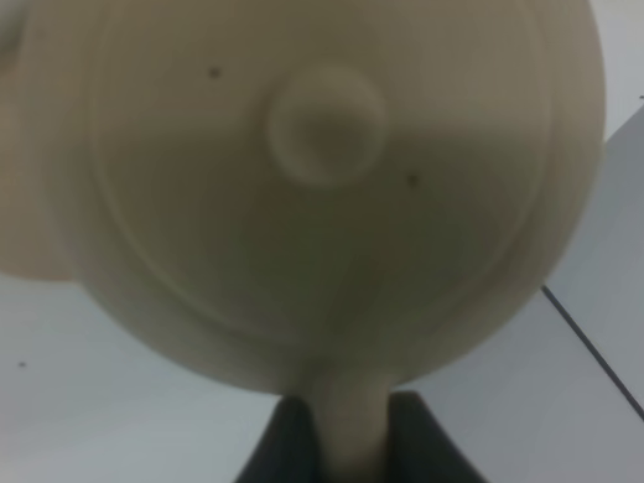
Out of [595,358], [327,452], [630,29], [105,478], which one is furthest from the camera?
[595,358]

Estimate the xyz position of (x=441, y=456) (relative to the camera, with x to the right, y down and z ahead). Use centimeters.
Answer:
(1.5, 2.7, 9.5)

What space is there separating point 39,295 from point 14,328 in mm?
18

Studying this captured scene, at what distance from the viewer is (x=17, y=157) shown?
19.3cm

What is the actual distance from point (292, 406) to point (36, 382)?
233 millimetres

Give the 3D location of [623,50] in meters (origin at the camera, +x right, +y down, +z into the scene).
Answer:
(0.146, -0.093, 0.368)

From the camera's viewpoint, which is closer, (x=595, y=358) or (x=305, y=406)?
(x=305, y=406)

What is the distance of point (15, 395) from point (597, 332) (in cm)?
40.1

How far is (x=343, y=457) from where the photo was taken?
0.10 m

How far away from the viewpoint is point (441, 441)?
10.0 centimetres

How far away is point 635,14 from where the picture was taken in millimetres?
349

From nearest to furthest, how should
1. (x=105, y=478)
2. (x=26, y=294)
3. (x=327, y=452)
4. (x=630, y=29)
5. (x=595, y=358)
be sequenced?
(x=327, y=452) < (x=26, y=294) < (x=630, y=29) < (x=105, y=478) < (x=595, y=358)

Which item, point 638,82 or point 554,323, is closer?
point 638,82

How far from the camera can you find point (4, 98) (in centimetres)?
18.2

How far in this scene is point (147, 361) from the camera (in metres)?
0.35

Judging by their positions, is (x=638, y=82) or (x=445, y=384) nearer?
(x=638, y=82)

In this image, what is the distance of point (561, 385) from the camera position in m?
0.56

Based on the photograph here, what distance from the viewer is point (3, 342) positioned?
277 mm

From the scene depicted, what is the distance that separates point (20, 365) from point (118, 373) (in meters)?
0.06

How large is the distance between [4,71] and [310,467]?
0.433 feet

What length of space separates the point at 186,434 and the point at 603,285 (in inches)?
12.26

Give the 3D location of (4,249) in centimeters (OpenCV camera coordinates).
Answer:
(-9.3, 0.2, 21.9)

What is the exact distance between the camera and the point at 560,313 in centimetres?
56.2
